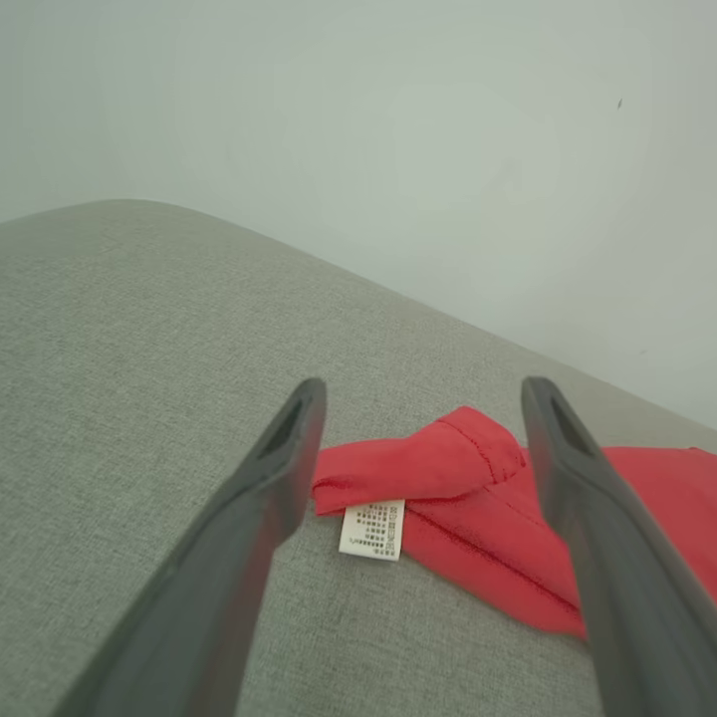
**With the gripper camera view in mind, would the white care label be narrower than 6 cm?**
Yes.

**What 3D move in camera directions (left/right, up/down, forward/back) takes the cloth @ (454, 469) to the position of the white care label @ (370, 521)?**
Left by 3.8 cm, then down by 2.1 cm, then back by 1.1 cm.

